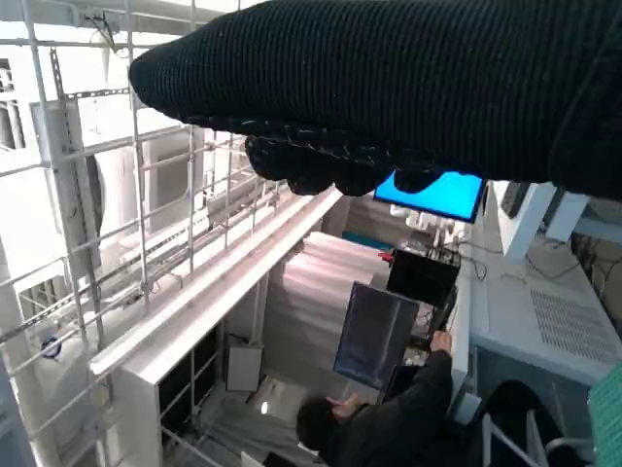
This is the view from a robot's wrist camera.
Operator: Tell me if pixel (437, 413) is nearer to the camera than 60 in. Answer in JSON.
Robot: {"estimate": true}
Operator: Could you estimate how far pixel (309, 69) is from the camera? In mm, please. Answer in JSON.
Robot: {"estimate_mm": 65}
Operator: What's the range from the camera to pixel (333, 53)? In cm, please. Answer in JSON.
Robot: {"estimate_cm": 6.2}
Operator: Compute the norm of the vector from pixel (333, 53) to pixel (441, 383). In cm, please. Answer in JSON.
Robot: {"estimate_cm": 119.7}
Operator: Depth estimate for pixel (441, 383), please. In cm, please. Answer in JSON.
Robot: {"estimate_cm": 110.4}
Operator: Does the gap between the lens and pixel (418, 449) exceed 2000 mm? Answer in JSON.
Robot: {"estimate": false}
